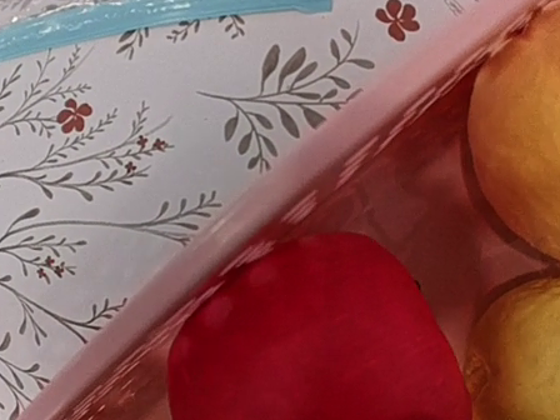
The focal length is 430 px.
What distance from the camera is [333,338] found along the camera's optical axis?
7.9cm

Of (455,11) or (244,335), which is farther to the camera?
(455,11)

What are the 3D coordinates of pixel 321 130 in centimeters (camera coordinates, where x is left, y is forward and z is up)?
(-1.4, 14.5, 2.7)

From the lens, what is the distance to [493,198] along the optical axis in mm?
108

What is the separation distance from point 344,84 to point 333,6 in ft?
0.102

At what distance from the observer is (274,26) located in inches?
5.75

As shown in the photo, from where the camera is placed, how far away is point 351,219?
14.4cm

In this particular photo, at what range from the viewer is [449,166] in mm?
142

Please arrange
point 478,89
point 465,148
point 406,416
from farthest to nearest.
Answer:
point 465,148
point 478,89
point 406,416

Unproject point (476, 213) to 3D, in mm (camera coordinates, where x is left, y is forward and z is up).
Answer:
(-70, 141, 0)

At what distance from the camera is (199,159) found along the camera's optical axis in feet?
0.481

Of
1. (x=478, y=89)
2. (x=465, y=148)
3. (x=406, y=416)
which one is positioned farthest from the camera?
(x=465, y=148)

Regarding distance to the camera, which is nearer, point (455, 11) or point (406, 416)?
point (406, 416)

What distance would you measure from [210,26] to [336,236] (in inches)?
3.83

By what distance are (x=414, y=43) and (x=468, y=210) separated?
0.212 feet

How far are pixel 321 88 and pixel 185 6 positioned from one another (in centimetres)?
6.1

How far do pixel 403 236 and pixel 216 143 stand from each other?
7.2 centimetres

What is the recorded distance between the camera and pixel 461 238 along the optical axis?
0.142m

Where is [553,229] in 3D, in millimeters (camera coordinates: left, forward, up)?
(-67, 89, -4)

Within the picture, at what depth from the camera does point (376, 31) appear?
5.70 inches

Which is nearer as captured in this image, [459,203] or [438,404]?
[438,404]

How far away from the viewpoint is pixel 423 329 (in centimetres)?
8.2

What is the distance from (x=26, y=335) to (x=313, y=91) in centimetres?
14.8
